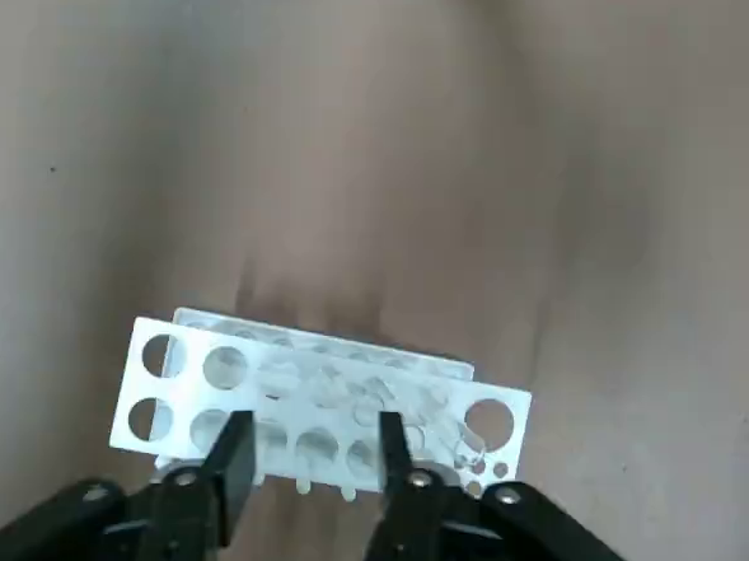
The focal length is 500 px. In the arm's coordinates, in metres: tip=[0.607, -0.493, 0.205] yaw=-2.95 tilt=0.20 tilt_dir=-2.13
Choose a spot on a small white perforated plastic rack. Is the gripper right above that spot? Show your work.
Small white perforated plastic rack: pixel (317, 398)
Where the gripper would land: (304, 374)
Gap right in the picture ≈ 0.007 m
Gap up in the picture ≈ -0.013 m
Picture right, in the arm's axes = (cos(yaw), sin(yaw)) = (cos(-2.95), sin(-2.95)) = (-0.982, -0.190)
Picture up, in the arm's axes = (-sin(yaw), cos(yaw)) = (0.190, -0.982)
Move = gap right × picture right + gap up × picture up = 0.007 × (-0.982, -0.190) + (-0.013) × (0.190, -0.982) = (-0.009, 0.011) m
Target = tip + move = (0.607, -0.493) + (-0.009, 0.011) = (0.598, -0.482) m
Length of the move = √((-0.009)² + 0.011²) = 0.014 m
Lined up (within 0.02 m)? 0.014 < 0.02, so yes
